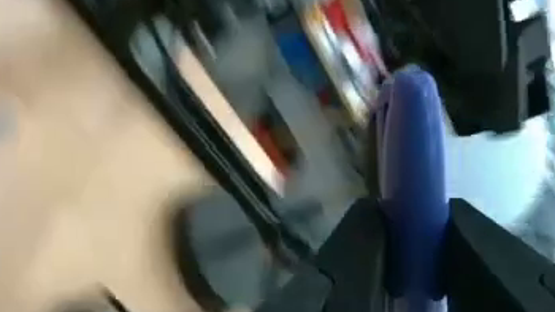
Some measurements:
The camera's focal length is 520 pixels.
> How far is the surface at (232, 148) from where the picture was taken? Reply in plain English.
74.4 centimetres or so.
> How far are the surface at (355, 35) and the surface at (53, 295) from each other? Reply in plain English.
roughly 243.0 centimetres
> Which of the surface at (536, 53) and the surface at (53, 295) is at the greater distance from the camera? Reply in plain English.
It's the surface at (53, 295).
